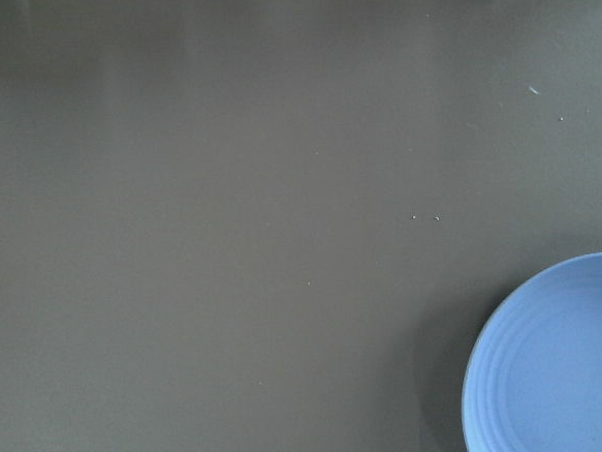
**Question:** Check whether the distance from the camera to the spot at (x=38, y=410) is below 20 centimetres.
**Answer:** No.

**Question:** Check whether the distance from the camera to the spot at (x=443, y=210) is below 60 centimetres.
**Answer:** Yes.

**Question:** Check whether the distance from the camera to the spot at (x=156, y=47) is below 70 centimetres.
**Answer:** Yes.

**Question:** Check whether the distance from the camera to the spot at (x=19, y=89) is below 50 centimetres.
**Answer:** Yes.

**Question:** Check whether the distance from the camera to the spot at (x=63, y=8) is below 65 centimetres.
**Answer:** Yes.

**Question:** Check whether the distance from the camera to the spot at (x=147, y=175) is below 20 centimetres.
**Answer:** No.

